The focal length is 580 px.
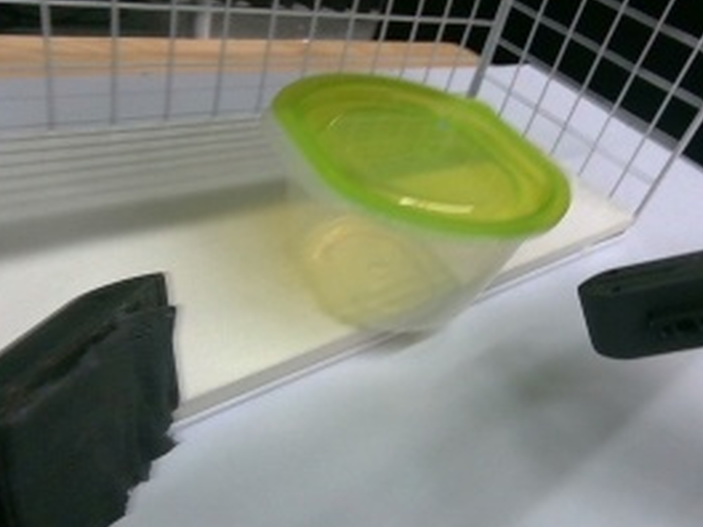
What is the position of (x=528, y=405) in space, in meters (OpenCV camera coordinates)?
(0.071, 0.057, 0.225)

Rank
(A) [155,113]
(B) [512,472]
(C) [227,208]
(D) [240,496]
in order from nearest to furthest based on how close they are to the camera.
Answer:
(D) [240,496]
(B) [512,472]
(C) [227,208]
(A) [155,113]

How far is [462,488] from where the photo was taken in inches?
7.44

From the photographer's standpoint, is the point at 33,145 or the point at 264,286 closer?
the point at 264,286

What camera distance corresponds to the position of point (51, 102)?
26.1 cm

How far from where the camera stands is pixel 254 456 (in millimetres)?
182

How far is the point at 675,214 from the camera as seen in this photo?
0.40 m

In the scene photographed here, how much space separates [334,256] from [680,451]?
0.17m

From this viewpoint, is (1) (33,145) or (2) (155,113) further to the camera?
(2) (155,113)

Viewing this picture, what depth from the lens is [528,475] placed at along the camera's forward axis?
0.20 meters

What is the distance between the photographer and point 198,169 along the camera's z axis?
268 millimetres

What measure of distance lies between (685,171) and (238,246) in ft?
1.37

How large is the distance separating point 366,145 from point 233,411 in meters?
0.11

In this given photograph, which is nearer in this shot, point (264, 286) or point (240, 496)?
point (240, 496)

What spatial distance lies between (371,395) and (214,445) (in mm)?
59

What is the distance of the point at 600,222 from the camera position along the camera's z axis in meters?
0.33

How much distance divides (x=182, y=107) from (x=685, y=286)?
0.835 feet

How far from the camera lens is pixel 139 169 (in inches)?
10.16

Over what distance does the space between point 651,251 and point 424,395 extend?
0.22 metres

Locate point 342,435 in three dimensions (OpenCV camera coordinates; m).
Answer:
(-0.003, 0.058, 0.195)

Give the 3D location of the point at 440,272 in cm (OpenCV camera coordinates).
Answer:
(3.0, 0.3, 19.1)

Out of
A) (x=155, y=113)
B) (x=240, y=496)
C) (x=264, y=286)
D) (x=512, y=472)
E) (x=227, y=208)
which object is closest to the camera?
(x=240, y=496)

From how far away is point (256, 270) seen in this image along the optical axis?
0.743ft
